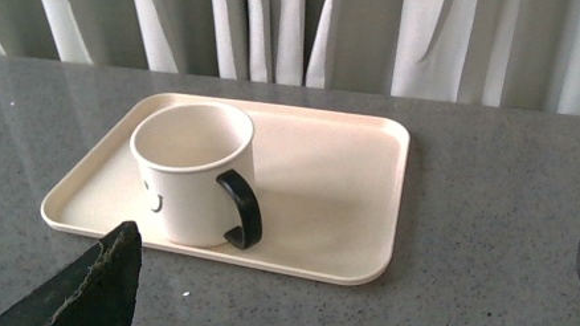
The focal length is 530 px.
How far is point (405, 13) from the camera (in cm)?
57.6
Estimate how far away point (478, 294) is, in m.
0.390
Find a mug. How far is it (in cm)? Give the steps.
Position in the image: (191, 149)
Edges: (189, 105), (201, 245)
Apparent size = sqrt((201 - 189)**2 + (245 - 105)**2) = 141 px
Actual size ~ 11.8 cm
Distance = focal length * actual size / apparent size = 530 * 11.8 / 141 = 44.4 cm
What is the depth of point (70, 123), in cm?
59.9
